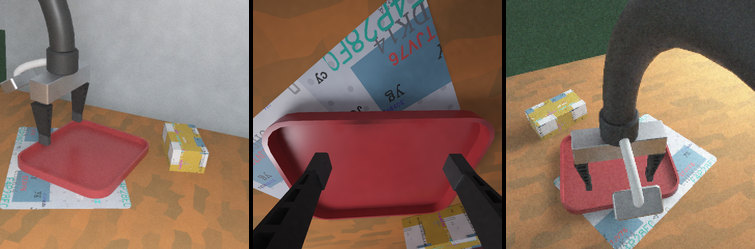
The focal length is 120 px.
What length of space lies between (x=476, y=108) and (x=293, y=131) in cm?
18.1

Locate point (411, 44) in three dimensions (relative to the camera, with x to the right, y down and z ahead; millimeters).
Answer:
(25, -58, 90)

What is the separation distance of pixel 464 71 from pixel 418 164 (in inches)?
4.41

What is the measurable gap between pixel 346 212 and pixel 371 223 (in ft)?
0.29

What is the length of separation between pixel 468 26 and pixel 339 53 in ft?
0.30

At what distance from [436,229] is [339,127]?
0.821ft

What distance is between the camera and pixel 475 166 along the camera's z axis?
0.15 metres

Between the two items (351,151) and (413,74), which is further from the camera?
(351,151)

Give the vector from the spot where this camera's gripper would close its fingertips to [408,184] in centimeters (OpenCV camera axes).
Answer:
(3.7, 5.6, 7.4)

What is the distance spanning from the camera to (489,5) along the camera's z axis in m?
0.08

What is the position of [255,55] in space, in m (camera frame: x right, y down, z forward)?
(-0.087, -0.049, 0.089)

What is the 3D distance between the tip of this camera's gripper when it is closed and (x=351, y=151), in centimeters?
5.0

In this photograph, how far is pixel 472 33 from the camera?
0.291 feet

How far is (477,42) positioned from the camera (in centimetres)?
9.2

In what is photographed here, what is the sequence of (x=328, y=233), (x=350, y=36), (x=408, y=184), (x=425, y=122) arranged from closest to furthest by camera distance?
(x=350, y=36)
(x=425, y=122)
(x=408, y=184)
(x=328, y=233)

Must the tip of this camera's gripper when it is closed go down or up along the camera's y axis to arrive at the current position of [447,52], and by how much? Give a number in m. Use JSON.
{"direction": "up", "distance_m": 0.087}

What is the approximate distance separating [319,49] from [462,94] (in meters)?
0.12

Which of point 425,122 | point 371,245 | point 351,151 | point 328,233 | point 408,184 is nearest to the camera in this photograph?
point 425,122

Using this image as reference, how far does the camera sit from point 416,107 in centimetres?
11.7

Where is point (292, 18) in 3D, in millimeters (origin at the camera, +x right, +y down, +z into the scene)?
(-54, -68, 79)

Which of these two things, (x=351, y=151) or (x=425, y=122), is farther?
(x=351, y=151)

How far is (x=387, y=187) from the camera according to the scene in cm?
18.2

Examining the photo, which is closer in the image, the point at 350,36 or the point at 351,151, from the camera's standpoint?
the point at 350,36

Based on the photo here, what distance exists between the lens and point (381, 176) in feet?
0.55

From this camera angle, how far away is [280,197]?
187mm

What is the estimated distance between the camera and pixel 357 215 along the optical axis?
0.671ft

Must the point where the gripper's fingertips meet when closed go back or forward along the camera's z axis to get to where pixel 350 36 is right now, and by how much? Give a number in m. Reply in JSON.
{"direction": "back", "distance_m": 0.022}
